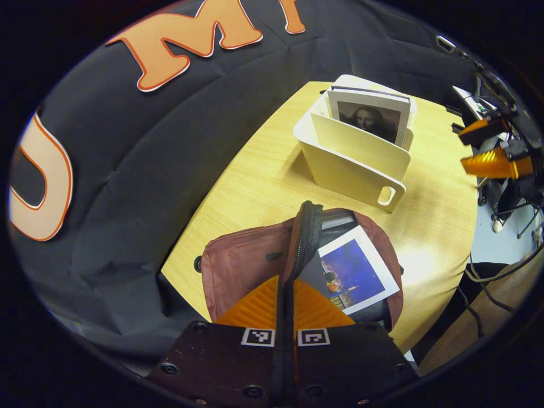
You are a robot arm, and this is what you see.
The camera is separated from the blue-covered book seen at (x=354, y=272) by 28.2 cm.
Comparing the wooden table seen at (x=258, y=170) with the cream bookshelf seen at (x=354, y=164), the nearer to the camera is the cream bookshelf.
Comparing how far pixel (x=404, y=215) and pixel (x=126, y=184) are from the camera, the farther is pixel (x=404, y=215).
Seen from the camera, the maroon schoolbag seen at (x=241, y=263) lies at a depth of 32.4 cm.
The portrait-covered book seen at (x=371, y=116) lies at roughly 28.4 cm from the camera.
